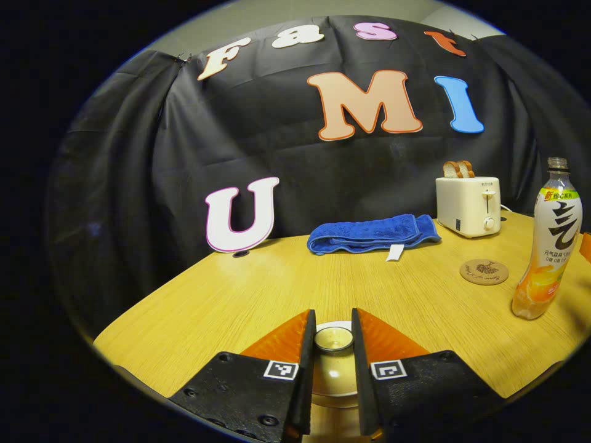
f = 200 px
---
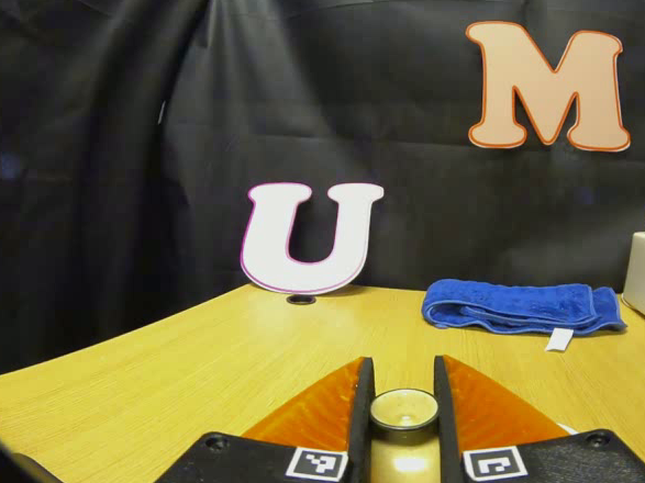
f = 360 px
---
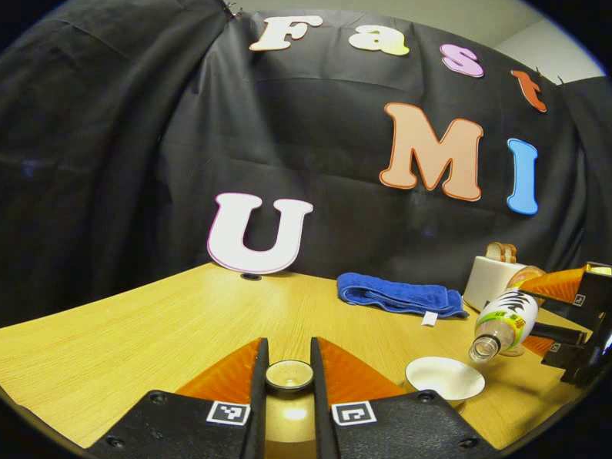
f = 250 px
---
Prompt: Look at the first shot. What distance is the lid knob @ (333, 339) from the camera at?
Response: It's about 10.0 cm away.

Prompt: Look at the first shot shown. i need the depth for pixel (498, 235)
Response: Roughly 31.0 cm.

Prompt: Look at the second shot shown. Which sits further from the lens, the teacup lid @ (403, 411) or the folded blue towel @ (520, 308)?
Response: I think the folded blue towel.

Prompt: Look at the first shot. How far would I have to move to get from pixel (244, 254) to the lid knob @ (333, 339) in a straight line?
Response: They're about 52.7 cm apart.

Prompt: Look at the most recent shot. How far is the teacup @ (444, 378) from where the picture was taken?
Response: Maybe 16.6 cm.

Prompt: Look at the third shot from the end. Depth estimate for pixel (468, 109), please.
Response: Its depth is about 41.0 cm.

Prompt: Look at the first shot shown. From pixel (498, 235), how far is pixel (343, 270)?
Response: Close to 44.8 cm.

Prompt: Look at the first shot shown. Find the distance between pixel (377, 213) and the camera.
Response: The depth is 66.4 cm.

